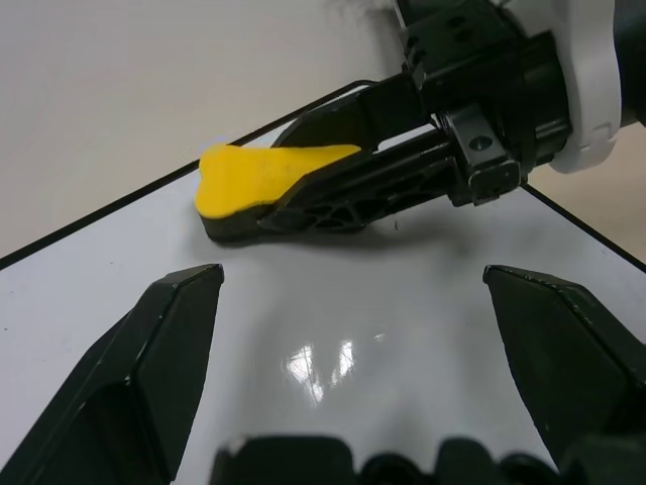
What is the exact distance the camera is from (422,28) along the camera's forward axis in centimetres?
13.5

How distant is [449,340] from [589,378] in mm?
87

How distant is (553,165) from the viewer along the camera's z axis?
14.3 centimetres

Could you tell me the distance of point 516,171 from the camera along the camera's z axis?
11.1cm

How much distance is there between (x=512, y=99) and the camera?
0.399ft

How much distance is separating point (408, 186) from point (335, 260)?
53mm

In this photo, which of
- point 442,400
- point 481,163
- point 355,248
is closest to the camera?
point 481,163

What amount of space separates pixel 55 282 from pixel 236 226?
0.071 metres

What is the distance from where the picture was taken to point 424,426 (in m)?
0.133

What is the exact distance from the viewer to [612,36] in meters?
0.107

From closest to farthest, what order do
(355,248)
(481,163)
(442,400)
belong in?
(481,163)
(442,400)
(355,248)

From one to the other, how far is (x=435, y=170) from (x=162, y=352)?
95mm

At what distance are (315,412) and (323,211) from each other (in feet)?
0.224

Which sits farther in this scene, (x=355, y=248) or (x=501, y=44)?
(x=355, y=248)

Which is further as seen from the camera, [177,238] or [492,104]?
[177,238]

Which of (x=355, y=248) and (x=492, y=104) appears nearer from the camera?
(x=492, y=104)

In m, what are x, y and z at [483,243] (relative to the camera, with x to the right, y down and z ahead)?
(0.074, -0.001, 0.182)

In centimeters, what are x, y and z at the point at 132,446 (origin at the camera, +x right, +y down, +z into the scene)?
(-3.0, 3.2, 6.3)

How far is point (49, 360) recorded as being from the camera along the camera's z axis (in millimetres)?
132

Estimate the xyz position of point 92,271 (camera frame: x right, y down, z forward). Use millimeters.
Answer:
(-89, 10, 153)

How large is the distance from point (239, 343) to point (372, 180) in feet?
0.246

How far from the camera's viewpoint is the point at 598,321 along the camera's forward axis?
0.069 meters

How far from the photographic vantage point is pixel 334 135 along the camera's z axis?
0.160 metres
